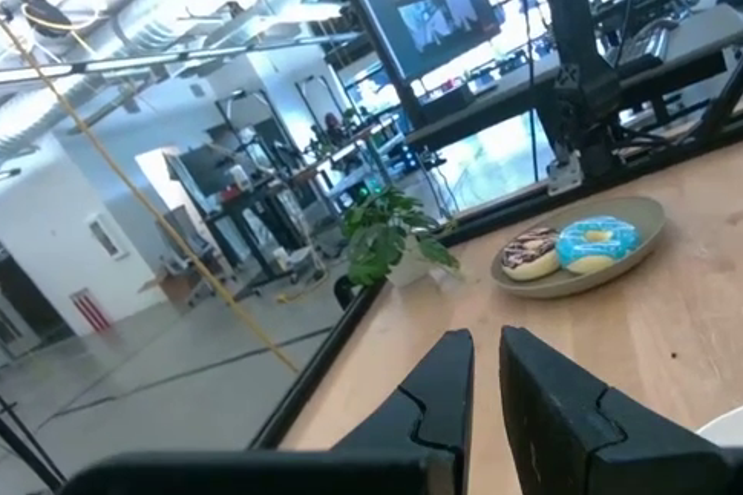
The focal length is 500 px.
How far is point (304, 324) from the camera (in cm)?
317.8
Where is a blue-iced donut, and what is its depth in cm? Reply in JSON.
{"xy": [599, 239], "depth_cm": 49.5}
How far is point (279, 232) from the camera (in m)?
4.249
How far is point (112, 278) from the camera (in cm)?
456.3
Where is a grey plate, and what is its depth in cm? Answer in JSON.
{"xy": [639, 210], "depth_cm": 56.4}
